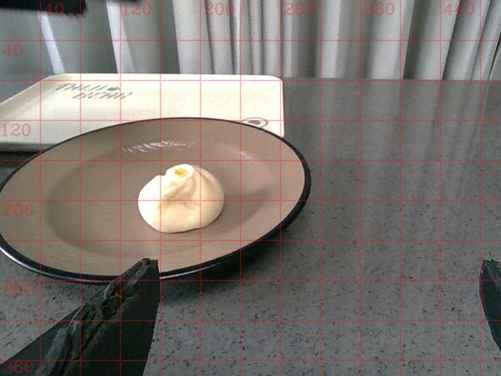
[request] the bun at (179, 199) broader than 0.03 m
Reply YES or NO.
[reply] YES
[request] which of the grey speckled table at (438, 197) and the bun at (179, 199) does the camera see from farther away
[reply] The grey speckled table
